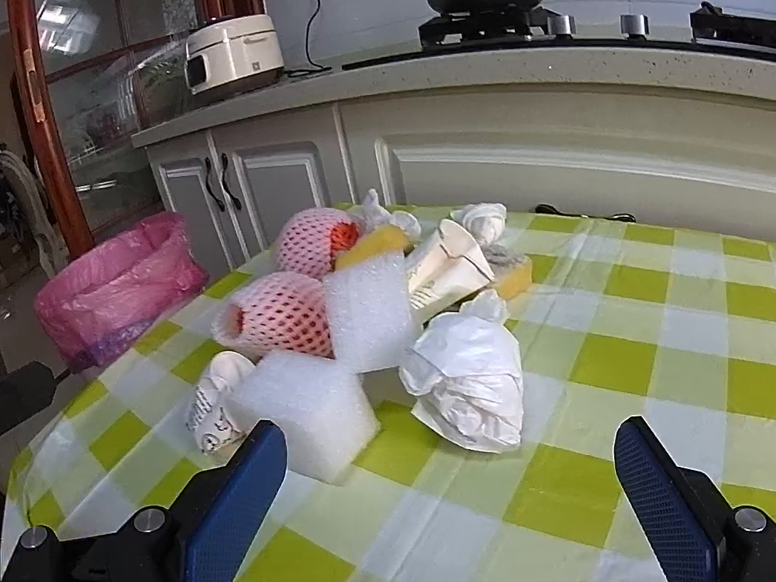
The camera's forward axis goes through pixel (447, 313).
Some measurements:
How is the white tissue wad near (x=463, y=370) positioned relative to the camera? Give its x, y, z in inches, where the axes are x forward, y left, z up.
Answer: (9.2, -0.2, -1.3)
